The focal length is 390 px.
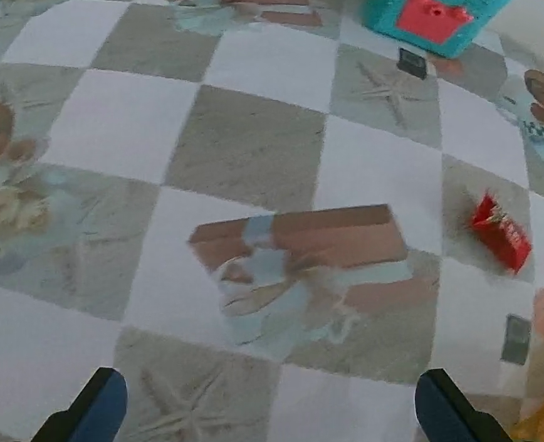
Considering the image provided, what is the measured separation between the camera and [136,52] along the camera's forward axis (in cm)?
19.1

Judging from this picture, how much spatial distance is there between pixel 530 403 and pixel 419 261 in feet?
0.34

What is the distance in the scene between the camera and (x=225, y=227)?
0.16 meters

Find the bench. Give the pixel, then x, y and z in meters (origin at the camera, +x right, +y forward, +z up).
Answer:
(170, 138), at (-0.047, 0.174, 0.039)

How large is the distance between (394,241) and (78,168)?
15.0cm

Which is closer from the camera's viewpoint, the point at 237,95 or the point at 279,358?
the point at 279,358

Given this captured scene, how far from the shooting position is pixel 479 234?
6.95 inches

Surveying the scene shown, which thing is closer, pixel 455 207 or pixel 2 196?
pixel 2 196

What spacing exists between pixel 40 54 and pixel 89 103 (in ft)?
0.20

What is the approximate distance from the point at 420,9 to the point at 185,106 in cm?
14.9

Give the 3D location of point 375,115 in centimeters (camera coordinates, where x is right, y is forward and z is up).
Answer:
(5.5, 19.7, 5.8)

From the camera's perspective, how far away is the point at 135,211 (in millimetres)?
159

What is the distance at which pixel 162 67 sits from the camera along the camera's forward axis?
0.19 metres

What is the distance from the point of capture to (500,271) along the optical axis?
17.5 centimetres

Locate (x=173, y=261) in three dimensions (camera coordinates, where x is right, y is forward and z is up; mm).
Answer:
(-40, 153, -16)

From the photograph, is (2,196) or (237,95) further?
(237,95)

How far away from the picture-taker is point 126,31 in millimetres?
197

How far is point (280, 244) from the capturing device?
16.3cm
